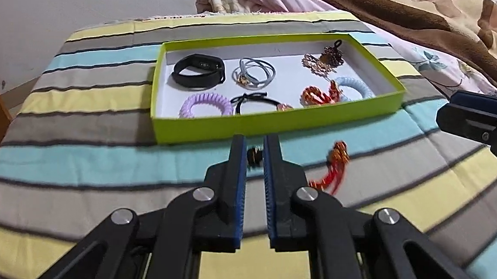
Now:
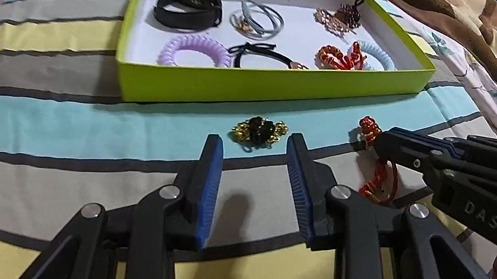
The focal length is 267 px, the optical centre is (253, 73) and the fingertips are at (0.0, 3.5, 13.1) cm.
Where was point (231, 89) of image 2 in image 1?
[234, 129]
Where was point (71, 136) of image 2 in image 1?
[121, 171]
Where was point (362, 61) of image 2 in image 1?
[338, 96]
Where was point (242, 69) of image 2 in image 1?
[241, 115]
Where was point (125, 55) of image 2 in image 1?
[156, 112]
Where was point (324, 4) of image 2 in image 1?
[310, 49]
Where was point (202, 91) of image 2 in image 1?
[213, 133]
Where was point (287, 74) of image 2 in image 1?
[276, 114]
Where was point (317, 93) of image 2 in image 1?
[301, 125]
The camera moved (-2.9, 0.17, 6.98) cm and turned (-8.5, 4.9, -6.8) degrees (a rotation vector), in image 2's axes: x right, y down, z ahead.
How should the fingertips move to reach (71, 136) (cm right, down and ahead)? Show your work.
Match in image 1: (121, 171)
Lens distortion: too large to triangulate
Depth by eye: about 13.4 cm
Right of the camera: about -11.4 cm
Down from the camera: about 4.0 cm
Offset = (right, down, depth) - fingertips = (-11.4, 4.0, 13.4) - (0.0, 3.5, 13.1) = (-11.4, 0.5, 0.3) cm
Between the fingers? no
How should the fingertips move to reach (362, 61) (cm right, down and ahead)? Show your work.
Match in image 1: (338, 96)
Lens distortion: small
Without the rotation = (338, 96) rotated by (8.5, -4.9, 6.8) degrees = (312, 65)
Disparity in x = 312 - 362 = -50 px
Pixels from centre = 312 - 253 = 59 px
Depth = (focal length * move right - pixels from centre * move ahead) / disparity = (267 * (-2.9) - 59 * 6.98) / (-50) = (-774.3 - 411.82) / (-50) = -1186.12 / (-50) = 23.7 cm
Right of the camera: about 10.3 cm
Down from the camera: about -1.1 cm
Offset = (right, down, depth) - fingertips = (10.3, -1.1, 23.7) - (0.0, 3.5, 13.1) = (10.3, -4.6, 10.6) cm
Between the fingers? no
